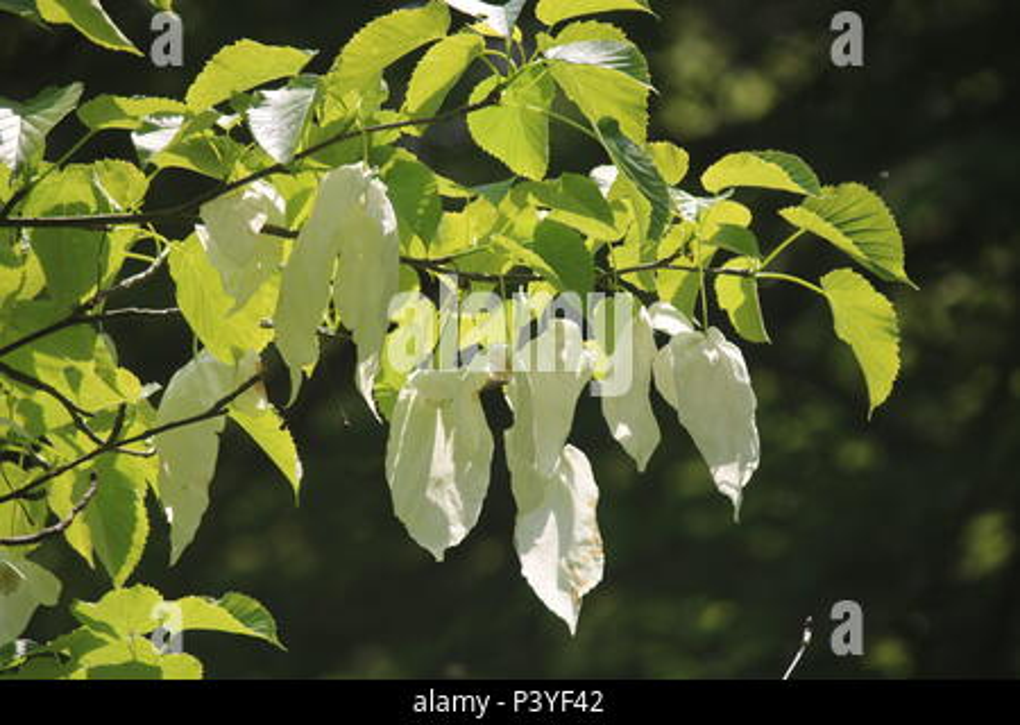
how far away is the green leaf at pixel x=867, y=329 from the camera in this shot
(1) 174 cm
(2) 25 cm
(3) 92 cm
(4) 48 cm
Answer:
(1) 174 cm
